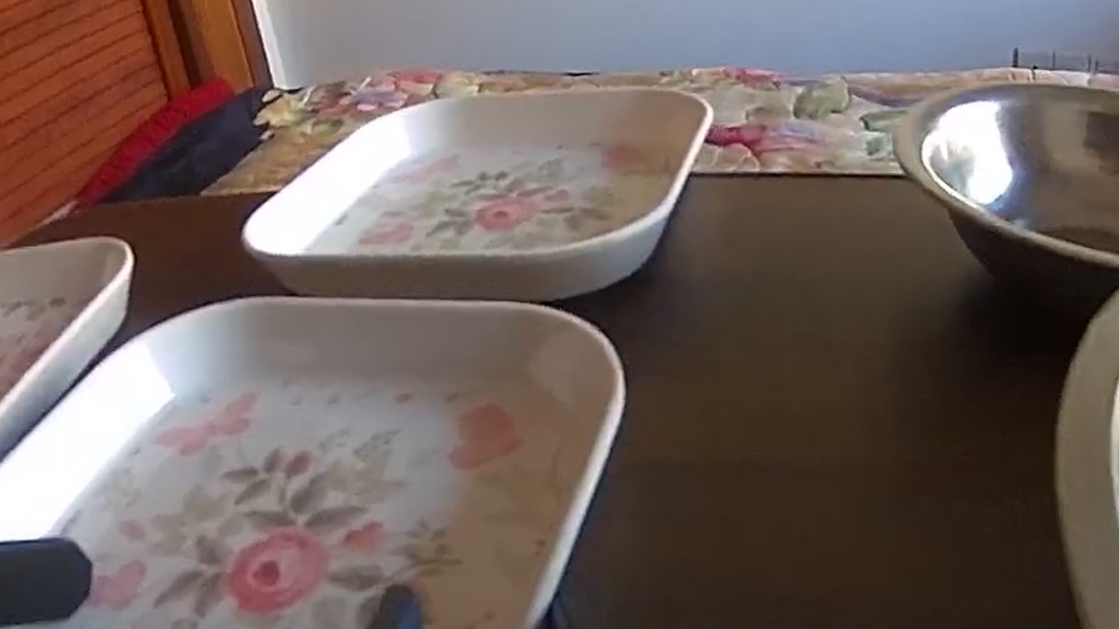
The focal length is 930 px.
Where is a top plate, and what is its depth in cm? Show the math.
Pixel: (531, 198)
Opposite edges: (277, 194), (678, 194)
Size in pixels = 678 - 277 = 401 px
Real size ~ 14.2 cm
Distance = focal length * real size / size in pixels = 930 * 14.2 / 401 = 32.9 cm
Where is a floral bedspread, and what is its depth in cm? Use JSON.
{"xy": [776, 124], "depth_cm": 103.9}
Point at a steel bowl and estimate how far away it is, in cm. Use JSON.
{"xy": [1068, 192], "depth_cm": 23.5}
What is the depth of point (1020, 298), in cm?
22.3
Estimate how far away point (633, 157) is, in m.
0.339
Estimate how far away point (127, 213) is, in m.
0.408
